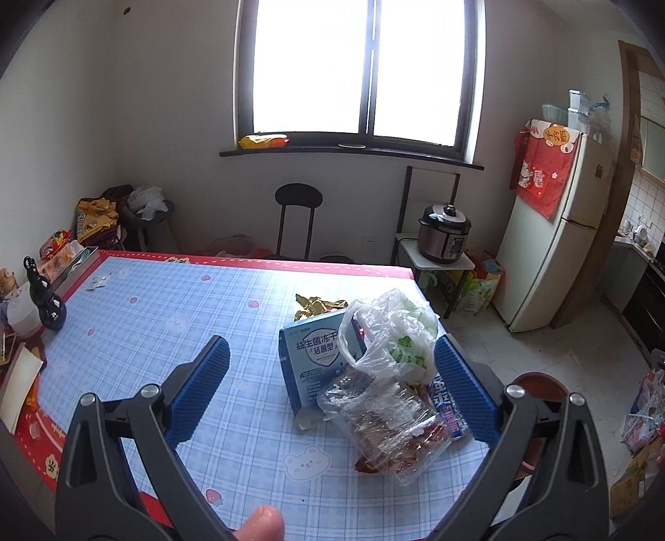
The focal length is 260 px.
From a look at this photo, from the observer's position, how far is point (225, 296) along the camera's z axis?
580 mm

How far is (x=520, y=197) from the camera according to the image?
4.262 ft

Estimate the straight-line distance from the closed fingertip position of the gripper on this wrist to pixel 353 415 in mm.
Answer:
221

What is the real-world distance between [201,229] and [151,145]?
0.635 meters

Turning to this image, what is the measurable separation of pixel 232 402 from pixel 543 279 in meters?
1.632

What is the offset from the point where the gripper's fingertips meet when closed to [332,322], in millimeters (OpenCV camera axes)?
(-1, 55, 279)

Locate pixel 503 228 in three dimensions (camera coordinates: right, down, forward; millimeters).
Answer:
(1294, -296, 1619)

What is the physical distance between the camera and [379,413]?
0.940 feet

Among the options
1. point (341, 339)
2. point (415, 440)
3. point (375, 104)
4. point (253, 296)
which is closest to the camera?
point (415, 440)

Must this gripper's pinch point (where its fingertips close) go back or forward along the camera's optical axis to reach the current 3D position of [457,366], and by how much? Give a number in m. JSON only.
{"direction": "back", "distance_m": 0.043}

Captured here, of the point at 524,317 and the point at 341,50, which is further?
the point at 524,317

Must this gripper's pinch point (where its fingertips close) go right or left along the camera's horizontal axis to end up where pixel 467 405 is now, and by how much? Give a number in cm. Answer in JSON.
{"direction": "right", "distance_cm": 5.0}

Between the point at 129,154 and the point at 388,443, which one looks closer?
the point at 388,443

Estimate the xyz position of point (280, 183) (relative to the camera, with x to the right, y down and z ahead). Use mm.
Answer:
(-291, -459, 1339)

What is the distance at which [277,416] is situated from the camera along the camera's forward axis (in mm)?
352

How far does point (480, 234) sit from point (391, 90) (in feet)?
3.832

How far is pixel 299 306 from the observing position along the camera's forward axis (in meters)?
0.568

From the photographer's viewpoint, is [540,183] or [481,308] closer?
[540,183]

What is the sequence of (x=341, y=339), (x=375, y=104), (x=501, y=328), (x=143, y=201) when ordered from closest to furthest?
(x=341, y=339)
(x=143, y=201)
(x=375, y=104)
(x=501, y=328)

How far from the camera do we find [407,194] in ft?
4.732

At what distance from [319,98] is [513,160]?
1.336m

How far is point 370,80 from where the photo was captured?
1.164m

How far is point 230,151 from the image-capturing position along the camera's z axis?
47.04 inches

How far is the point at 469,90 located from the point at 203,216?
187.8 centimetres

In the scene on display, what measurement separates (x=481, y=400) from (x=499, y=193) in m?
1.875

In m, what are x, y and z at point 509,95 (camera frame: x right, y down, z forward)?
(1.146, -1.111, 1.074)

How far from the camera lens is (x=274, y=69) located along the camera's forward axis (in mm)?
1077
